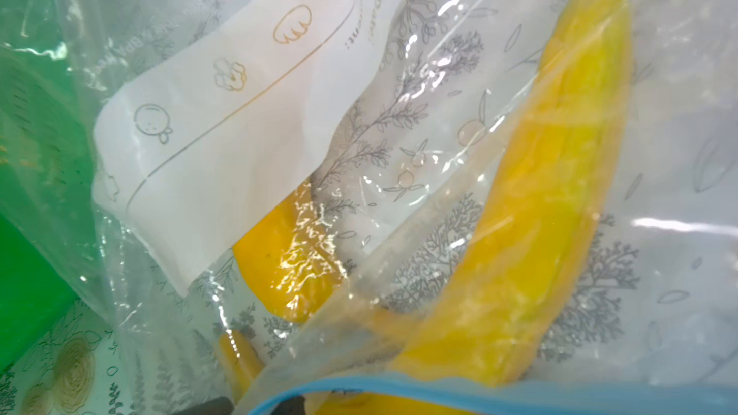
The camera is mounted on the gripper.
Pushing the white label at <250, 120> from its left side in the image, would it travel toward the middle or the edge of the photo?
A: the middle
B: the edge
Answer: A
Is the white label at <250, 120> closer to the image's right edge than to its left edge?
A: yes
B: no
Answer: B
